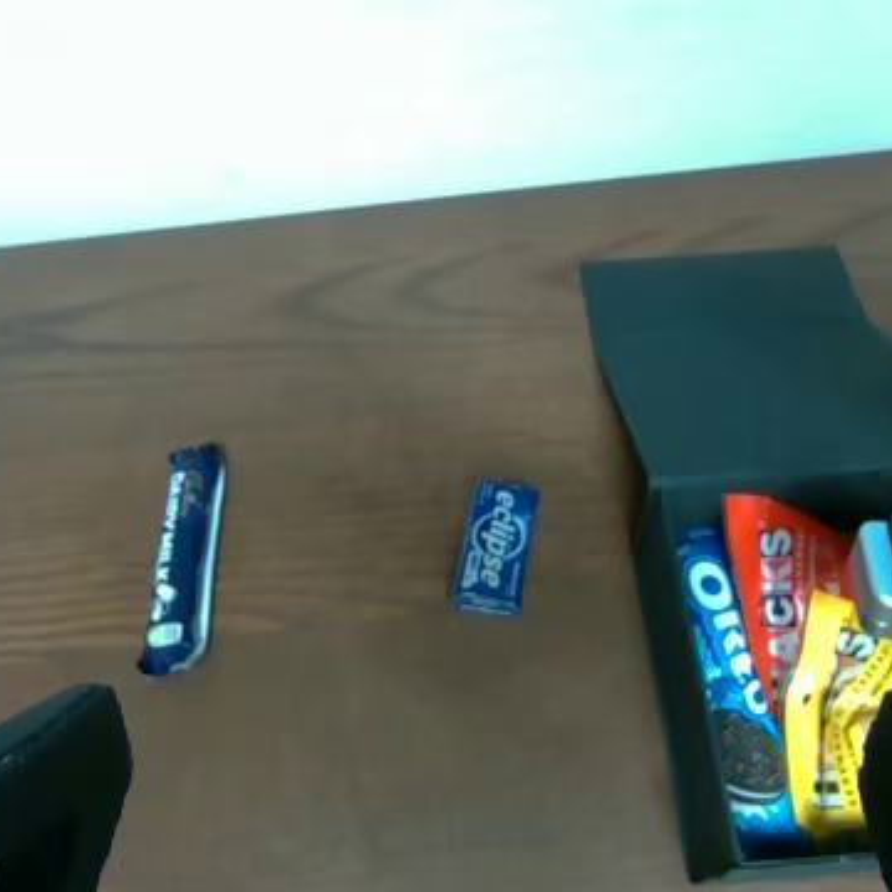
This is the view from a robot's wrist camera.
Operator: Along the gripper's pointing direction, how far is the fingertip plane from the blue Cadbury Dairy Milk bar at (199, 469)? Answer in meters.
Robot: around 0.369 m
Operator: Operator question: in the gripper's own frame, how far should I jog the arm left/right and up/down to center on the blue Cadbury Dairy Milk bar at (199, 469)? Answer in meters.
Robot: 0.179 m left, 0.160 m down
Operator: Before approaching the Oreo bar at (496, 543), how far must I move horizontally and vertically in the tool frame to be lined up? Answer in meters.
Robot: 0.004 m right, 0.183 m down
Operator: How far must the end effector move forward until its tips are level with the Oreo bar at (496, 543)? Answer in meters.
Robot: around 0.322 m
